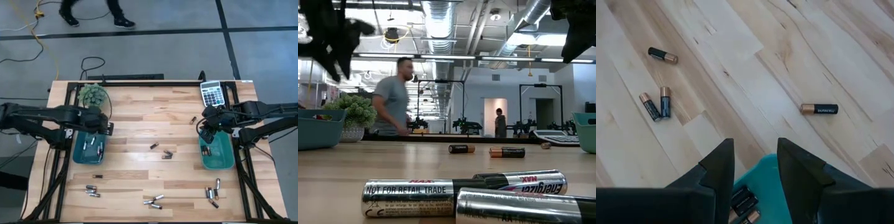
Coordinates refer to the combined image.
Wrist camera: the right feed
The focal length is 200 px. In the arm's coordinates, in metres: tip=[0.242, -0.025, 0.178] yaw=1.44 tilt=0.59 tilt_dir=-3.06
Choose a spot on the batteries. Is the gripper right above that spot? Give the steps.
Batteries: pixel (665, 104)
Spot straight below the gripper: (760, 154)
Offset right in the image ≈ -0.143 m
Offset up in the image ≈ 0.075 m
Image right, in the arm's axes = (cos(yaw), sin(yaw)) = (cos(1.44), sin(1.44)) = (0.130, 0.991)
Image up, in the arm's axes = (-sin(yaw), cos(yaw)) = (-0.991, 0.130)
Move = offset right × image right + offset up × image up = -0.143 × (0.130, 0.991) + 0.075 × (-0.991, 0.130) = (-0.093, -0.132) m
New position = tip + move = (0.242, -0.025) + (-0.093, -0.132) = (0.149, -0.157) m
Distance to move = √((-0.093)² + (-0.132)²) = 0.161 m
Lined up (within 0.02 m)? 0.161 ≥ 0.02, so no
